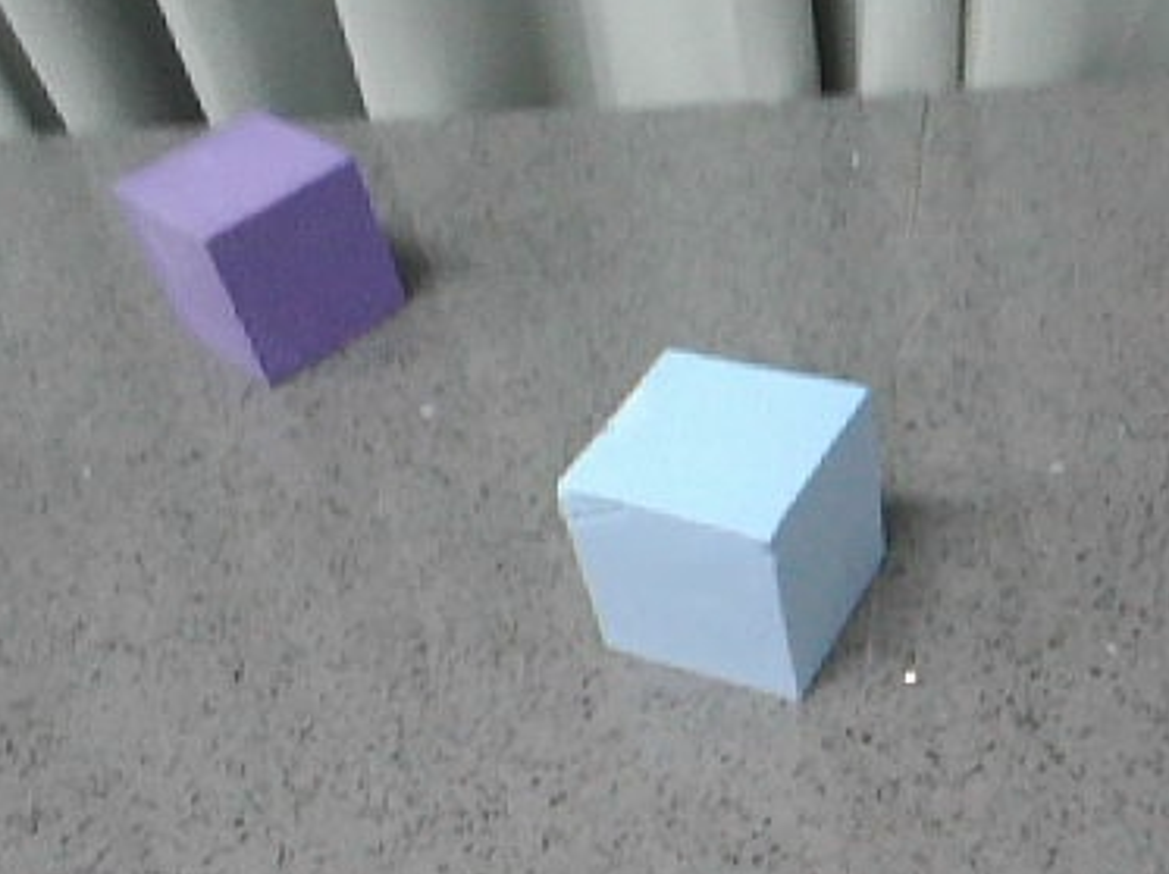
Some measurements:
Quick one: depth of the purple cube at pixel (x=252, y=217)? -> about 495 mm
For my lab report, what is the width of the purple cube at pixel (x=252, y=217)? -> about 75 mm
